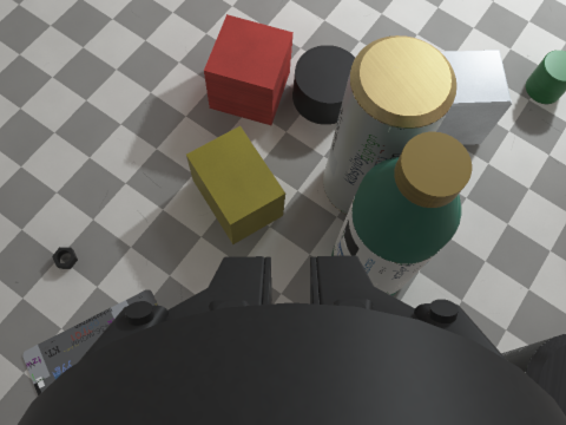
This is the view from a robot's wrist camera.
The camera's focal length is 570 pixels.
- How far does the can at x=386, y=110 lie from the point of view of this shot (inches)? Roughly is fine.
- 11 in
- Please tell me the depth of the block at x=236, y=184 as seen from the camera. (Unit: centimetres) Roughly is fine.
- 36 cm
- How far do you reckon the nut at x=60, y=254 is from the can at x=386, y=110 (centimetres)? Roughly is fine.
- 23 cm
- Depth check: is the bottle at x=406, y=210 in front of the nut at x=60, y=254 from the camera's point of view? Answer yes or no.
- Yes
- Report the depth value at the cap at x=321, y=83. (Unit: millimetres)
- 397 mm
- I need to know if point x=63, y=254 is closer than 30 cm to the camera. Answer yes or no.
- No
